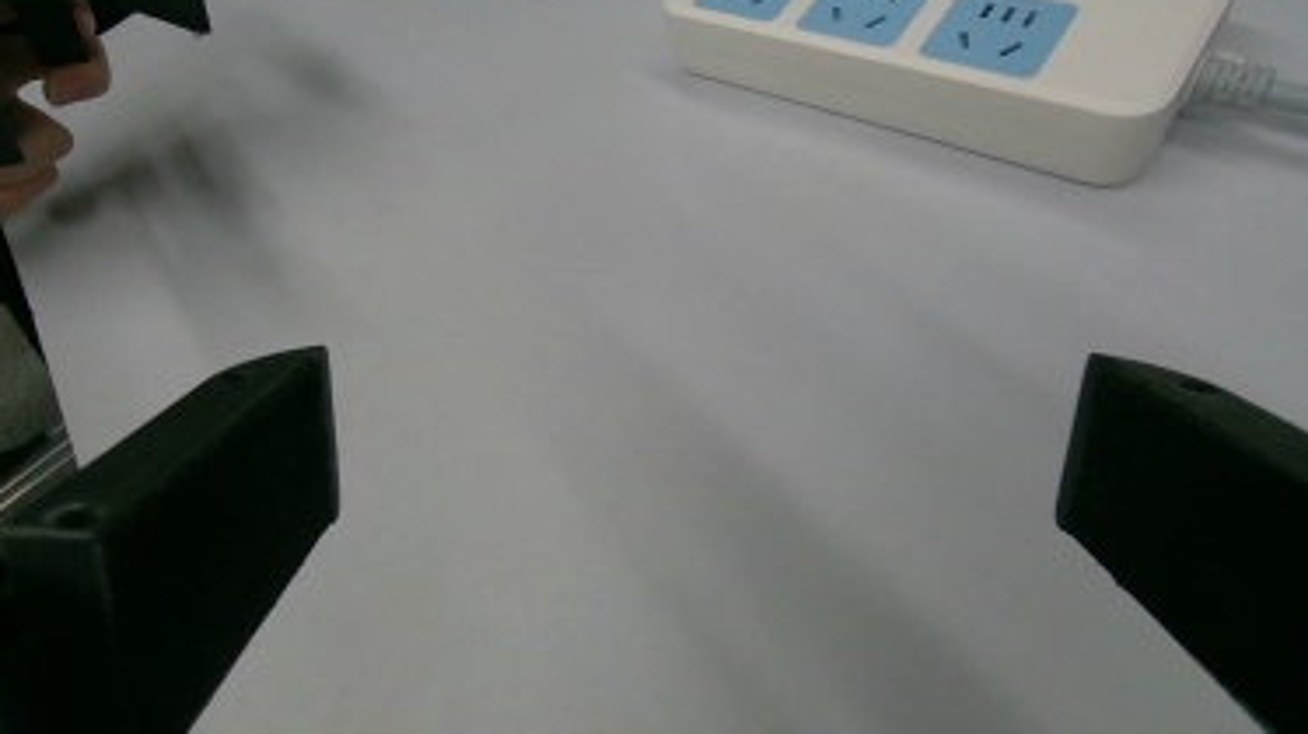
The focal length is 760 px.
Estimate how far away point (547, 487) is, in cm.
21.7
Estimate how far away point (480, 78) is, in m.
0.334
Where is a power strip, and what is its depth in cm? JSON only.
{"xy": [946, 33], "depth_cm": 22.8}
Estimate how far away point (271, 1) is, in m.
0.435
